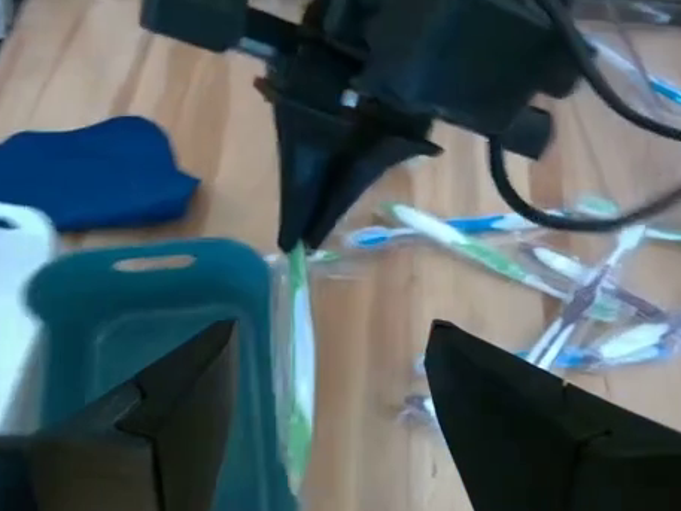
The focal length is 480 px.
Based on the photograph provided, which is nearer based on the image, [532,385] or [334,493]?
[532,385]

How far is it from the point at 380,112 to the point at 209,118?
0.26 metres

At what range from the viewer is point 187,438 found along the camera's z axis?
0.226ft

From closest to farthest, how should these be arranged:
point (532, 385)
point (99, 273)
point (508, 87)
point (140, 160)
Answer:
point (532, 385) → point (508, 87) → point (99, 273) → point (140, 160)

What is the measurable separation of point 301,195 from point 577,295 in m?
0.25

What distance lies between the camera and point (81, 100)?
411mm

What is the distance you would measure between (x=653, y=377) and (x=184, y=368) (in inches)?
15.00

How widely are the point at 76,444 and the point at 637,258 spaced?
0.44 metres

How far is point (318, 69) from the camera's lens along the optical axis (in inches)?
7.23

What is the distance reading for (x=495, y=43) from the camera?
139 millimetres

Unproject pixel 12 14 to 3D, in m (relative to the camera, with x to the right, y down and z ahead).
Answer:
(-0.325, -0.240, 0.444)

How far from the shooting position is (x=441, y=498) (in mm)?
310

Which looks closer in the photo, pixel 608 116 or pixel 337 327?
pixel 337 327

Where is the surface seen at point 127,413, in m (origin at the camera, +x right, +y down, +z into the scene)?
(-0.028, 0.021, 0.061)

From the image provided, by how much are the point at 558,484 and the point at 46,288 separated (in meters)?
0.30

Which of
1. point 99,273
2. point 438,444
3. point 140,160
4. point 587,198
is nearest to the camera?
point 99,273

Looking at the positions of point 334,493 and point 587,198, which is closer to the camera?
point 334,493

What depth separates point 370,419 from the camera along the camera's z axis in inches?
12.81

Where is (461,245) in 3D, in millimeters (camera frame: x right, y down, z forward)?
(90, -8, 380)

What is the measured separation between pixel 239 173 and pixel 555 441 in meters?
0.36

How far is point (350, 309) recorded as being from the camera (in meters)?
0.36

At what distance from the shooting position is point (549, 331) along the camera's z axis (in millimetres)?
353

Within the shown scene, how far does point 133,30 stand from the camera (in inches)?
17.89
